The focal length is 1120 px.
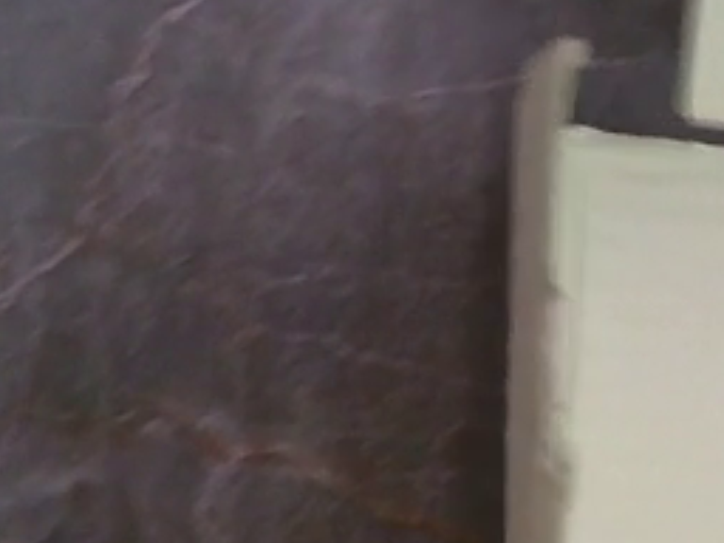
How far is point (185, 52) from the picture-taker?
116 mm

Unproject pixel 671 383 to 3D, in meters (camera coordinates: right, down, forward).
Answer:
(0.034, 0.012, 0.117)

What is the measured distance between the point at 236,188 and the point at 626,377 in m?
0.045

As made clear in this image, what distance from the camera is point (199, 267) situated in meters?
0.114

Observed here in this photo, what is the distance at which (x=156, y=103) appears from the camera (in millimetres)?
115

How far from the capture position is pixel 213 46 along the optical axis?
0.116 m

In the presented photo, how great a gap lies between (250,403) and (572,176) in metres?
0.041

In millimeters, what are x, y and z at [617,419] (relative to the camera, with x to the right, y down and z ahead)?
(27, 16, 116)

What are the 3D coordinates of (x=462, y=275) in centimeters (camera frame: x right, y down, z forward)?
(1.1, 0.0, 11.8)

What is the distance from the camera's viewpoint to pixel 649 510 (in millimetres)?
116

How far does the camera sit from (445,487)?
4.58 inches

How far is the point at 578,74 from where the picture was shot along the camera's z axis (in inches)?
4.78

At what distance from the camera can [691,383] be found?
4.63 inches

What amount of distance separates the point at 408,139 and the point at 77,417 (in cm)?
4.3

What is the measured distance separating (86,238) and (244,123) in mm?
19

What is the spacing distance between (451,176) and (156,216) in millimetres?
30

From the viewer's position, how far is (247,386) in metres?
0.114
